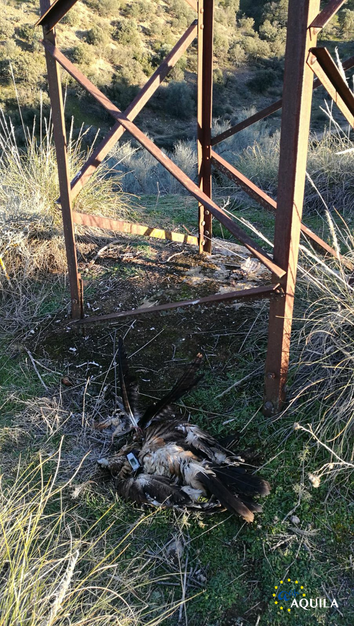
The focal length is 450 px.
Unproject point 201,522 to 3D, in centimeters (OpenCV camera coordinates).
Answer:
(11, 98, 210)

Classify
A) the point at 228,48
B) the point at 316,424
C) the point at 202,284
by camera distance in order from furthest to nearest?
the point at 228,48, the point at 202,284, the point at 316,424

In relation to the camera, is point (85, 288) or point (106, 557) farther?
point (85, 288)

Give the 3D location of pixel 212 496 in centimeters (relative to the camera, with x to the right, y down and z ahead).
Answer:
(17, 88, 215)

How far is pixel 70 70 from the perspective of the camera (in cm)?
267

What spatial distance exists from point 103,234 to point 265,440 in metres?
2.88

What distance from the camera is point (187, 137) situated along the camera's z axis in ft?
53.3

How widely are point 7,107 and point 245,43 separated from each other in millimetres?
13958

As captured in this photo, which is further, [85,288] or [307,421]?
[85,288]

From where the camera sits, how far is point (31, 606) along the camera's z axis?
5.06 feet

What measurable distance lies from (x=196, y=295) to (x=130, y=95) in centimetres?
1801

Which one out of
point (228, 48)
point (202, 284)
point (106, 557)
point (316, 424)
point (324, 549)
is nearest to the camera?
point (106, 557)

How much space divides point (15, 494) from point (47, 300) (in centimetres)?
191

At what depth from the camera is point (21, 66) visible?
17.9 m

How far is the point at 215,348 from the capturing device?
119 inches

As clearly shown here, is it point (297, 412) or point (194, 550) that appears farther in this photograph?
point (297, 412)

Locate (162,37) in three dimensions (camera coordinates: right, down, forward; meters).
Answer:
(-0.75, -14.05, 22.91)

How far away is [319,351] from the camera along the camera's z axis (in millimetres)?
2482

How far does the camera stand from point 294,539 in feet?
6.49

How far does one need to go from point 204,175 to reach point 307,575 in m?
2.96

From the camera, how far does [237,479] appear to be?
2127 mm

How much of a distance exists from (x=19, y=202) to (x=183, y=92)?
56.4 feet

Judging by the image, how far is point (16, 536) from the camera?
1.91m
